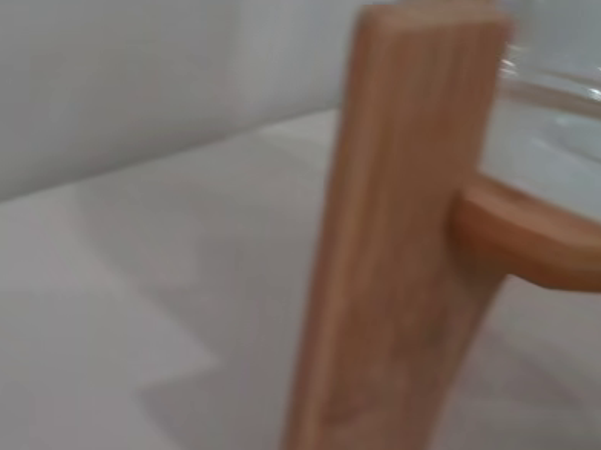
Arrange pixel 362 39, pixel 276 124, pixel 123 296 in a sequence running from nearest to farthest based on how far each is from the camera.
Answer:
1. pixel 362 39
2. pixel 123 296
3. pixel 276 124

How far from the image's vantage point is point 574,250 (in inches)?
7.63

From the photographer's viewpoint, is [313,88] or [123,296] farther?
[313,88]

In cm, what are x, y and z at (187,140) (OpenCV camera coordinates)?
(-5.1, -3.8, 42.1)

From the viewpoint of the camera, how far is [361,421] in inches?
9.06

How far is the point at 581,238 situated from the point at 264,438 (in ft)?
0.393

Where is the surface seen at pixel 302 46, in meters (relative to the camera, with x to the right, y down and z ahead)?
(0.001, -0.086, 0.443)

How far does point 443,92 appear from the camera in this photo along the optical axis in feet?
0.615

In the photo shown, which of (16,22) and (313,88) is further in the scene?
(313,88)

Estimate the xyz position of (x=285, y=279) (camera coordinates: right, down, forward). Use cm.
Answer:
(-0.5, 2.0, 34.5)

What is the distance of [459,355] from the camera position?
0.239 meters

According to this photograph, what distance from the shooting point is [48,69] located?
347mm

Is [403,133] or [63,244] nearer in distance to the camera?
[403,133]

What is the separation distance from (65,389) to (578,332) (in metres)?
0.187

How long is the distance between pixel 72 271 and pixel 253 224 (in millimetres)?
78

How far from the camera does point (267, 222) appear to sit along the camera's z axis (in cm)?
37.8

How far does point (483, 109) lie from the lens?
0.197m

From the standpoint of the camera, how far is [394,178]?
192mm

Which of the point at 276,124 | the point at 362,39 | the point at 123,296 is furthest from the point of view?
the point at 276,124

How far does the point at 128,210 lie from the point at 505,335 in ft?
0.496

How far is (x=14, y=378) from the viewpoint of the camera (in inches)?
10.92

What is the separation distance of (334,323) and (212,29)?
0.722 feet

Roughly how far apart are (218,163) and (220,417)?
0.525 ft
